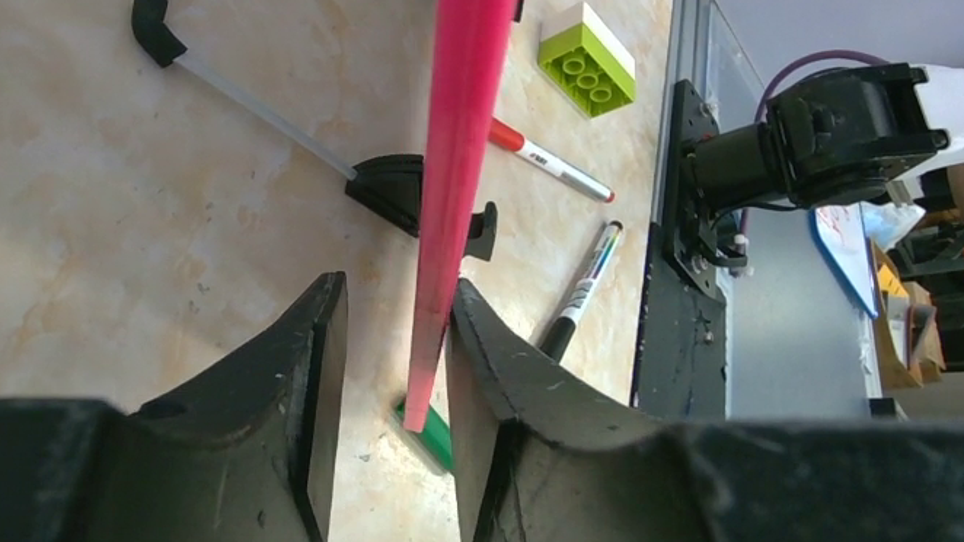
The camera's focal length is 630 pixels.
* **the marker at (506, 139) along-axis offset from fingertips:** 16.7 centimeters
* **the marker at (506, 139) lateral offset from jaws:** right by 6.1 centimeters
